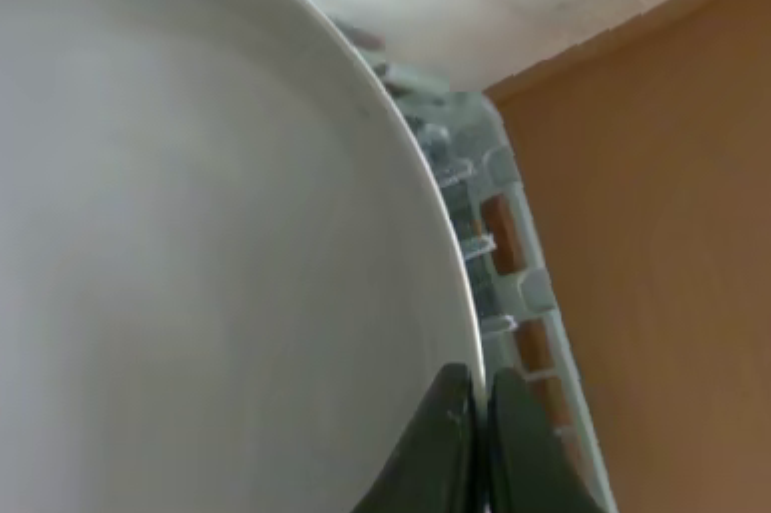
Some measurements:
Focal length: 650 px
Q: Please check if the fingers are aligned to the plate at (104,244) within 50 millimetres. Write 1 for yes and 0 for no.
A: 0
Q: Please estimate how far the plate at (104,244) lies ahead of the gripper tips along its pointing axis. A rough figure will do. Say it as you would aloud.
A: Fifty-one millimetres.
